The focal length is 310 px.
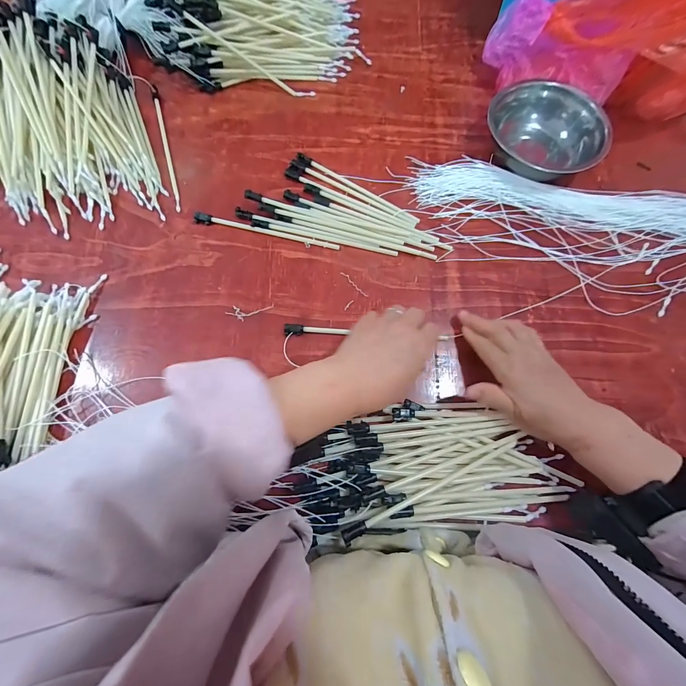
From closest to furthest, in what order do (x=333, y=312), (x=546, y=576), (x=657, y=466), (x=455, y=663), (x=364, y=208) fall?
(x=455, y=663) → (x=546, y=576) → (x=657, y=466) → (x=333, y=312) → (x=364, y=208)

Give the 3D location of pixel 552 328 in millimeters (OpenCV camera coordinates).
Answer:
(264, -18, 393)

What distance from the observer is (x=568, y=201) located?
44.4cm

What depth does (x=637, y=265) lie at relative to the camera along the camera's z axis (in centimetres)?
42.7

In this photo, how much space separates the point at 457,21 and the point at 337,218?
18.74 inches

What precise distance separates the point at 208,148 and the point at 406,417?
0.478m

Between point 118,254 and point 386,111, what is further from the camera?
point 386,111

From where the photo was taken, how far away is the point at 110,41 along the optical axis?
486 millimetres

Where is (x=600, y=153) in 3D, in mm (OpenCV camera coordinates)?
(351, -259, 428)

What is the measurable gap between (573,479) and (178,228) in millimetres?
566

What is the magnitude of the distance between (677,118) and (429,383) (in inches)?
23.29

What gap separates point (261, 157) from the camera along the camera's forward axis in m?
0.465

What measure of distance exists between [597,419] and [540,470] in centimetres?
7.7

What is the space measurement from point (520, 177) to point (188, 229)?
0.472m

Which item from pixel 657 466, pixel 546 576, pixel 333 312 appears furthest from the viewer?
pixel 333 312

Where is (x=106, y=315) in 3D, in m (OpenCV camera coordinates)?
(-0.293, -0.034, 0.389)

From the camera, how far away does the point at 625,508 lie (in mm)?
283

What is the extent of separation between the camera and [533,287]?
1.363ft

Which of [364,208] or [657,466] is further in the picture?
[364,208]

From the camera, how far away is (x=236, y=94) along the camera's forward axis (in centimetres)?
50.1

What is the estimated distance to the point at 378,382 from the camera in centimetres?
26.0

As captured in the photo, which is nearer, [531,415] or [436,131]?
[531,415]

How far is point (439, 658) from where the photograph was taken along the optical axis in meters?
0.174
